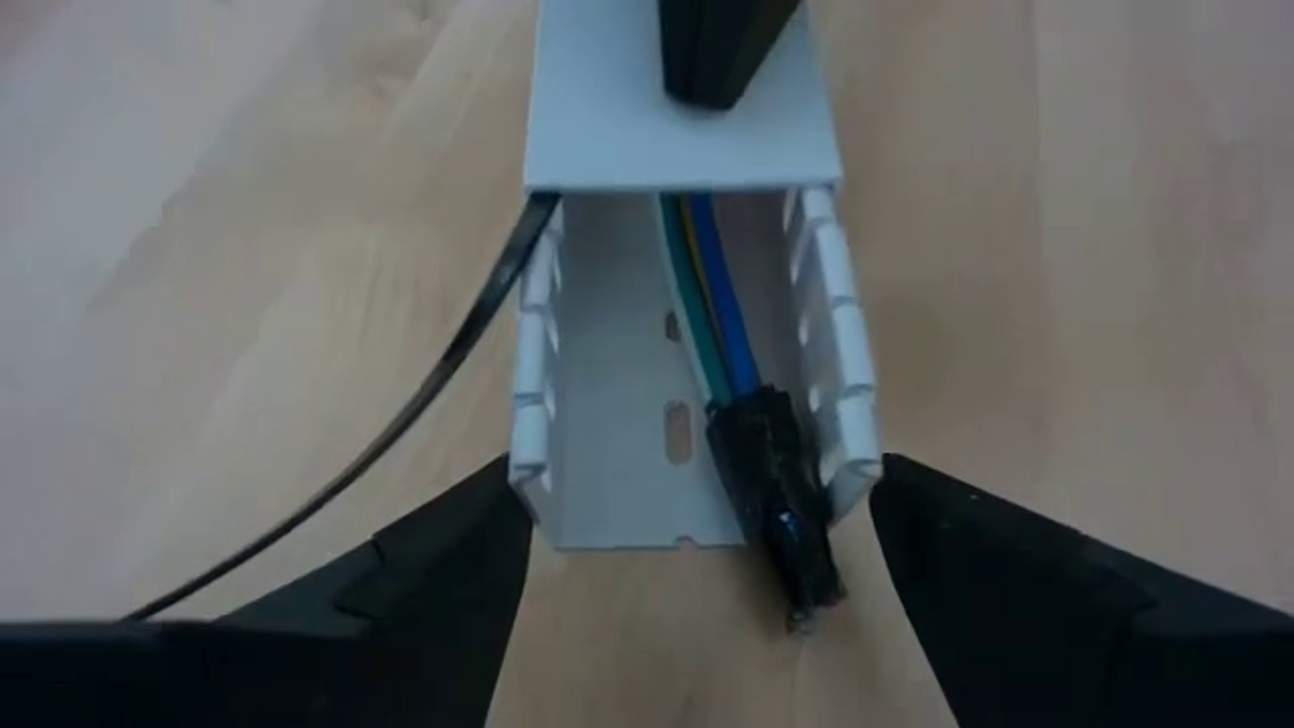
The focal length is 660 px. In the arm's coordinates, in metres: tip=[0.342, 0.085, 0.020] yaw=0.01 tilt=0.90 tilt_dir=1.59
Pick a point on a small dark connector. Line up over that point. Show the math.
Small dark connector: pixel (779, 498)
Where the gripper would land: (706, 519)
Error right in the image: about 0.012 m
Error up in the image: about -0.002 m
Image right, in the arm's axes = (cos(yaw), sin(yaw)) = (cos(0.01), sin(0.01)) = (1.000, 0.010)
Image up, in the arm's axes = (-sin(yaw), cos(yaw)) = (-0.010, 1.000)
Move = error right * image right + error up * image up = 0.012 * (1.000, 0.010) + (-0.002) * (-0.010, 1.000) = (0.012, -0.002) m
Target = tip + move = (0.342, 0.085) + (0.012, -0.002) = (0.354, 0.083) m
Distance to move = sqrt(0.012^2 + (-0.002)^2) = 0.012 m
Lined up before the move (within 0.02 m)? 0.012 < 0.02, so yes
